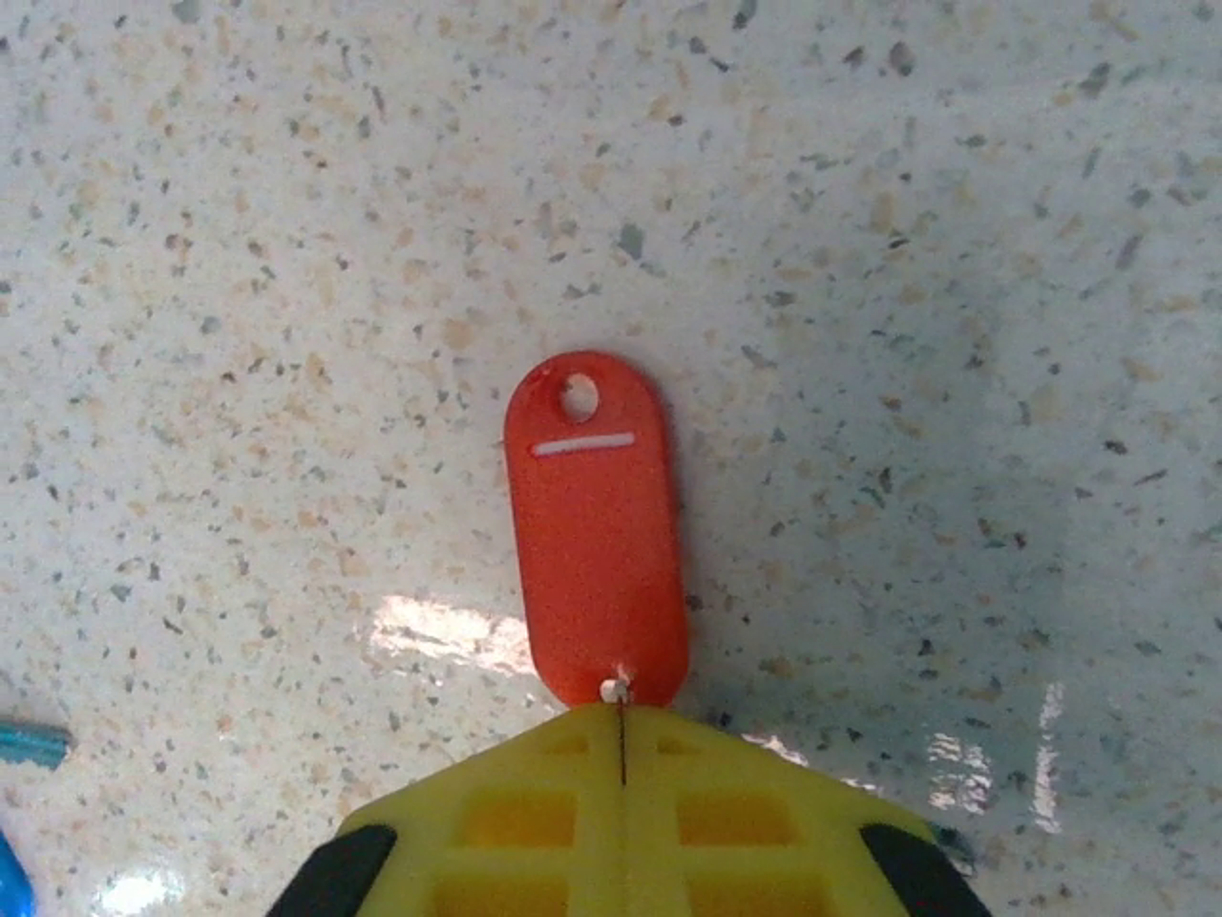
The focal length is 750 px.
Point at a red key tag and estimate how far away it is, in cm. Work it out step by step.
Location: (592, 491)
Opposite edges: (575, 352), (616, 678)
Apparent size = √((616 - 575)² + (678 - 352)²) = 329 px
Physical size ≈ 4.4 cm
Depth = focal length · physical size / apparent size = 750 · 4.4 / 329 = 10.0 cm
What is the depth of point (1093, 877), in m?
0.09
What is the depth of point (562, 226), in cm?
9.4
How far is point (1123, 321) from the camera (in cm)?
7.9
